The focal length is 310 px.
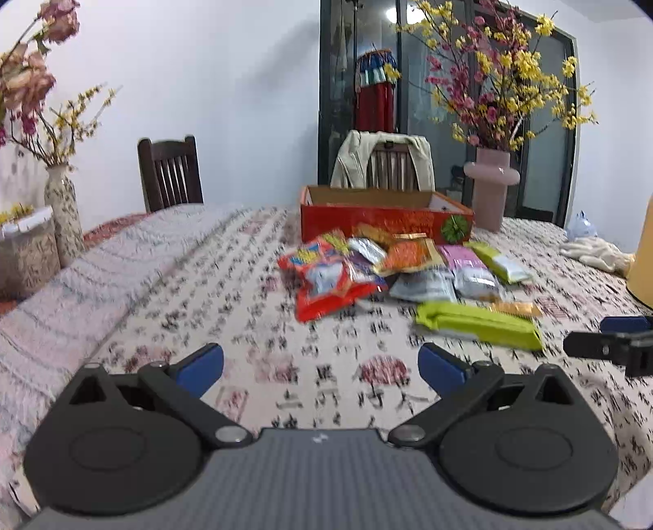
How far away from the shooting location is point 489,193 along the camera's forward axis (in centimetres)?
64.0

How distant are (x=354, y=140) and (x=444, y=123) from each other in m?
1.47

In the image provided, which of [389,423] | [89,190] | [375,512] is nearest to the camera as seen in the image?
[375,512]

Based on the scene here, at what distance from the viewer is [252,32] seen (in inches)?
60.62

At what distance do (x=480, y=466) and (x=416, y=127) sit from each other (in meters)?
2.62

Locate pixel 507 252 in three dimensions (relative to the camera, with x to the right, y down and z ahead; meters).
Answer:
(0.367, -0.037, 0.525)

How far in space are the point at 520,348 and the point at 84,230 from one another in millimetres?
887

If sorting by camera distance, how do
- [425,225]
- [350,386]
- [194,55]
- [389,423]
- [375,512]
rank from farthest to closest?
[194,55]
[425,225]
[350,386]
[389,423]
[375,512]

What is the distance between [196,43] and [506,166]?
1.40 m

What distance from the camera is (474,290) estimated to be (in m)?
0.35

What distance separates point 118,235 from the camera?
497 millimetres

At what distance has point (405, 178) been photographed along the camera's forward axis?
4.704 feet

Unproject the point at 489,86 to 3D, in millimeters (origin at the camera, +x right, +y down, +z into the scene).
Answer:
(405, -447, 556)

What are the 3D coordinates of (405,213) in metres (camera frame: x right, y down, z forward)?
(0.145, -0.101, 0.513)

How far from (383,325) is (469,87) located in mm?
625

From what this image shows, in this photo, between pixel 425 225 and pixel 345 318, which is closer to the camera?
pixel 345 318

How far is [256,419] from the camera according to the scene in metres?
0.20

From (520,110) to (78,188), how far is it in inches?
43.10

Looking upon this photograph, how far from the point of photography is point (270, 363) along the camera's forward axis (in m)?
0.25

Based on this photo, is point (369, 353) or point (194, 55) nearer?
point (369, 353)

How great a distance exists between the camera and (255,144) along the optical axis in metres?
1.86

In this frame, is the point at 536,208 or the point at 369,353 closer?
the point at 369,353

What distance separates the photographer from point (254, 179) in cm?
194.7
